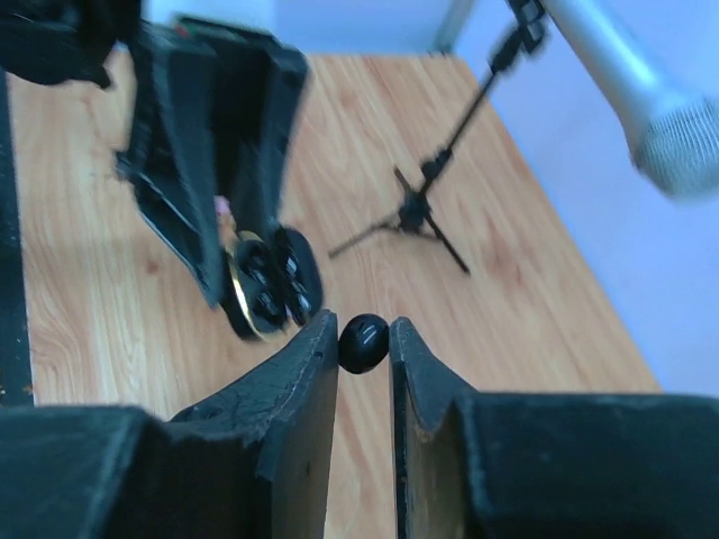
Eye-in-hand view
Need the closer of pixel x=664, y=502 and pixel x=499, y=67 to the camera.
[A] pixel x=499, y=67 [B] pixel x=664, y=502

B

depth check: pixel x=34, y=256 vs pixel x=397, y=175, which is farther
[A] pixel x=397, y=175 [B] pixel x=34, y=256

A

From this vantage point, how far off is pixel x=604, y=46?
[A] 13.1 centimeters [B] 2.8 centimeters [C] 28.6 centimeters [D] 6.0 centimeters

C

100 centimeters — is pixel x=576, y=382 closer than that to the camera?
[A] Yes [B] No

A

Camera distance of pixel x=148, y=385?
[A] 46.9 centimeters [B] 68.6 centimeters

A

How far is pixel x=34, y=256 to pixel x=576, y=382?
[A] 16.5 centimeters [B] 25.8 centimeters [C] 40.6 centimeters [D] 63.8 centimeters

D

